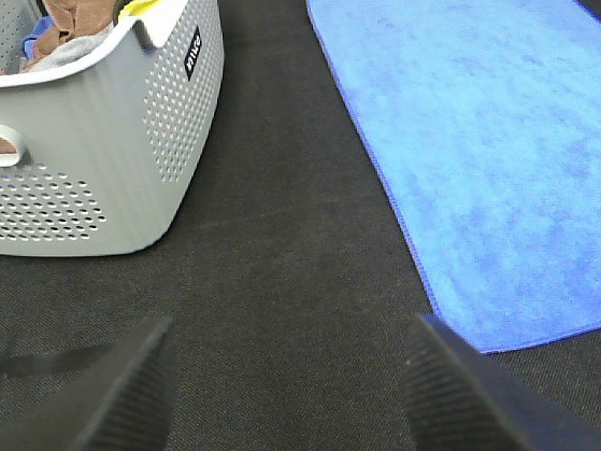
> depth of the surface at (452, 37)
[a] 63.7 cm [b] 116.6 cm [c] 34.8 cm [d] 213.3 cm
a
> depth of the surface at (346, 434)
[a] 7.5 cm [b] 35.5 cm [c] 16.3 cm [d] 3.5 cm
b
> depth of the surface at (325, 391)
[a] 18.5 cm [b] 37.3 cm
b
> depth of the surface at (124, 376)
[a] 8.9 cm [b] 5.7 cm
a
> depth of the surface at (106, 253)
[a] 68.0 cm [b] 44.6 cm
b
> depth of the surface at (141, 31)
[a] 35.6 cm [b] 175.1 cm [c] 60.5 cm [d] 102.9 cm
a
